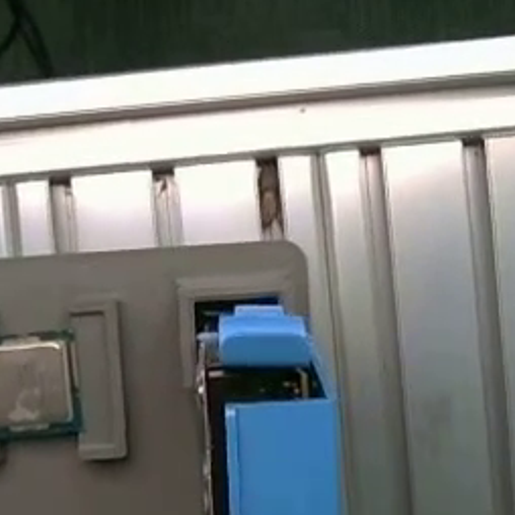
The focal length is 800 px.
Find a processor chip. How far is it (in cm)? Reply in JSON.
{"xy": [25, 386], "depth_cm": 29.0}
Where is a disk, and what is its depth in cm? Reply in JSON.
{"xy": [274, 461], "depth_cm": 14.9}
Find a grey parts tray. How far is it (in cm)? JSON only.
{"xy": [96, 501], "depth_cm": 30.2}
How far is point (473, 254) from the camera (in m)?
0.311
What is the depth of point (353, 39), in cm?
113.7
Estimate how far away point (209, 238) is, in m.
0.309
